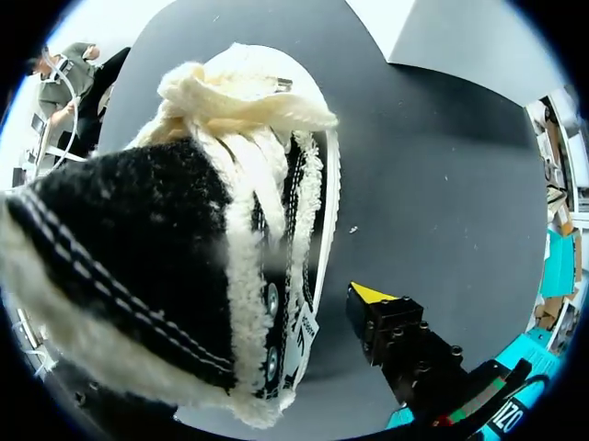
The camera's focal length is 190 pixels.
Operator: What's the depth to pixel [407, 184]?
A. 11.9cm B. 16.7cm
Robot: A
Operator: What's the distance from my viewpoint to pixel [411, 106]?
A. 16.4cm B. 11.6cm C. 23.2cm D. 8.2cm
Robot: B
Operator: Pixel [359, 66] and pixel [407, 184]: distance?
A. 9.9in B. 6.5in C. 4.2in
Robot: C
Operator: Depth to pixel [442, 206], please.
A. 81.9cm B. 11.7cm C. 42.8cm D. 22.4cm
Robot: B
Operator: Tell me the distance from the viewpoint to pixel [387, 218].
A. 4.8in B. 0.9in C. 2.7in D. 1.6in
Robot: A
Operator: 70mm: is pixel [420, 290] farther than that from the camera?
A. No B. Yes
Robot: B
